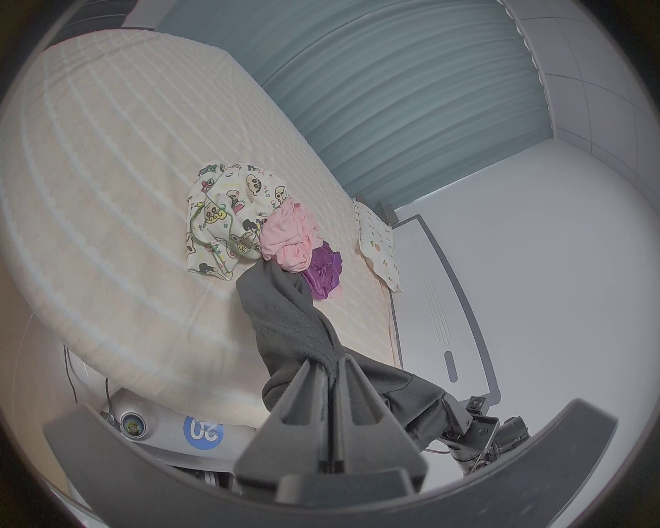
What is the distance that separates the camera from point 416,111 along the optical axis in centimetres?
111.1

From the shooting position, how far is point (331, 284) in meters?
0.541

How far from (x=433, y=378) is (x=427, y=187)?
1.697 metres

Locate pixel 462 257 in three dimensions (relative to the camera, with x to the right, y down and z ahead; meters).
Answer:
(0.864, -0.043, 0.985)

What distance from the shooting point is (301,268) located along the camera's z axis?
16.32 inches

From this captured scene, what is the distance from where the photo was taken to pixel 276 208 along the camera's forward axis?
0.375 meters

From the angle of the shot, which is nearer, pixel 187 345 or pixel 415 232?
pixel 187 345

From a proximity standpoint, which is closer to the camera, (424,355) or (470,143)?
(424,355)

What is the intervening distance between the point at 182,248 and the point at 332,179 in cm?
117.7

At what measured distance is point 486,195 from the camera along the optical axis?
3.693ft

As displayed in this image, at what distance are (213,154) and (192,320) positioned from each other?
15.64 inches

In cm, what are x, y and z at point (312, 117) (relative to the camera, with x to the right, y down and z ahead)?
(-13.9, -123.3, 124.0)

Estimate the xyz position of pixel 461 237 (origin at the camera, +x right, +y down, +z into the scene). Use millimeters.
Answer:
(939, -191, 1083)

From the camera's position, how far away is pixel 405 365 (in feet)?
2.629

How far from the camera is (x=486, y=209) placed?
105.8cm

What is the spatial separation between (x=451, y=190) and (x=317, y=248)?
1.658 meters

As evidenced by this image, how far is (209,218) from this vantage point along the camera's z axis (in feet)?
0.852

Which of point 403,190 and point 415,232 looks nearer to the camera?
point 415,232

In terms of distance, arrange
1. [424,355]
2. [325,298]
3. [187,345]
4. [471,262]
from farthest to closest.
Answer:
[471,262], [424,355], [325,298], [187,345]

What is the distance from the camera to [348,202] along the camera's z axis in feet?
4.189

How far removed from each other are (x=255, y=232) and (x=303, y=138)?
3.676 feet

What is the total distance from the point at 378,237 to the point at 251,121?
99.8 centimetres

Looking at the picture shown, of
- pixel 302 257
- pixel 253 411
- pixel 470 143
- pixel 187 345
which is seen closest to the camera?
pixel 187 345
